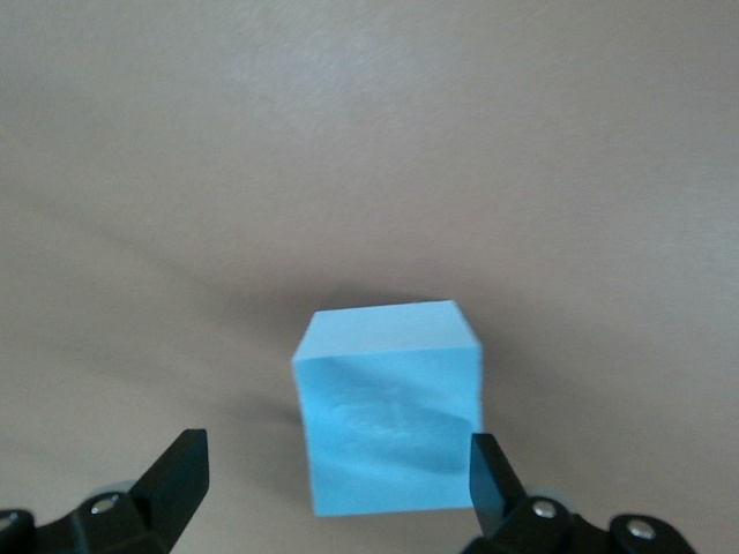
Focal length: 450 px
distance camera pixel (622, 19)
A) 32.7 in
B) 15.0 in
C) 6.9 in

C)

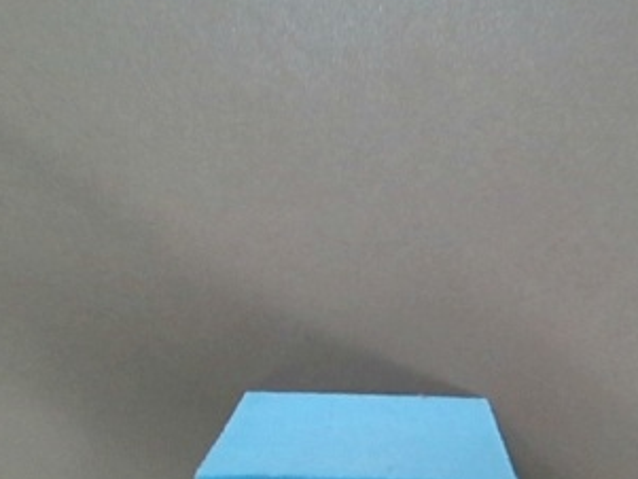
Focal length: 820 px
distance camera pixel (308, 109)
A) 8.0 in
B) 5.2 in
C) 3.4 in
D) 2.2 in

A)

